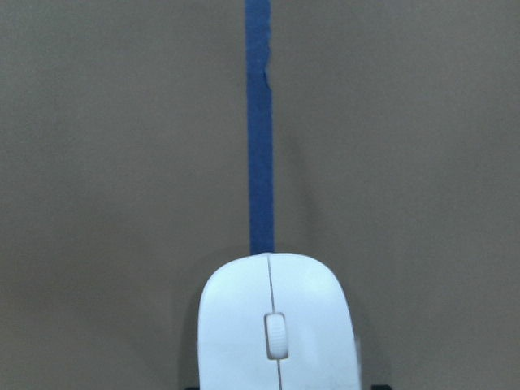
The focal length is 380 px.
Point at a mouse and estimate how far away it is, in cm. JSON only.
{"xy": [275, 331], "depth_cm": 13.8}
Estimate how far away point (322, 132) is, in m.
0.15
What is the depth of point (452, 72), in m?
0.15
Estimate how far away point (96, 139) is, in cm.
15.5
